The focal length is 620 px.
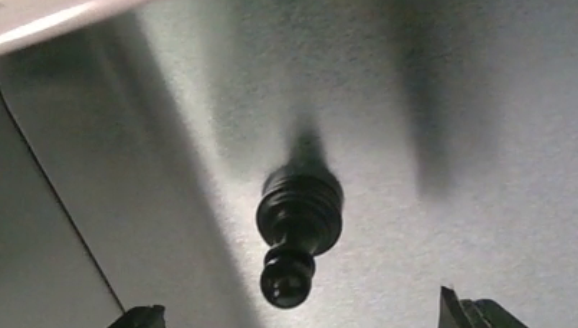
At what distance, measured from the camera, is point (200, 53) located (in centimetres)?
10.6

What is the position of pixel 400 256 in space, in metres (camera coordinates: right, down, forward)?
(0.022, 0.018, 0.123)

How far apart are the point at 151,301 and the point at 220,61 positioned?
58 millimetres

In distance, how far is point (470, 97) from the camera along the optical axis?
104mm

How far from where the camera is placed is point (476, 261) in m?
0.12

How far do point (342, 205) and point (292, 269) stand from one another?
0.075 ft

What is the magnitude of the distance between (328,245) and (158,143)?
37 millimetres

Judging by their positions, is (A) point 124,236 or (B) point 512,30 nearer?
(B) point 512,30

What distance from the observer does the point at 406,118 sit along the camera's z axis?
108 millimetres

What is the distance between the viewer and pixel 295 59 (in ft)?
0.34

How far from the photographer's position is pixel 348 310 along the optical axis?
0.429 feet

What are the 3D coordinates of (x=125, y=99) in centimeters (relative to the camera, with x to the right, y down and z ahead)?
(-3.0, -1.2, 11.2)

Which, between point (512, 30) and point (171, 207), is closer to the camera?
point (512, 30)

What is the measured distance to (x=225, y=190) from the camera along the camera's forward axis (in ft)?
0.39

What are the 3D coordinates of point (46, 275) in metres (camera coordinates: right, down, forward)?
(-0.046, 0.021, 0.119)

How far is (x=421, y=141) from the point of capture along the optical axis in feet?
0.36

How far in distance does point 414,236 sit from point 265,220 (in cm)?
3.0

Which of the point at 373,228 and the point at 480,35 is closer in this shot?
the point at 480,35

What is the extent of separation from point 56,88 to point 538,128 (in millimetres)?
86

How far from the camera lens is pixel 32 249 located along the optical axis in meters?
0.12

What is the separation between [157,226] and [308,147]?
3.6cm
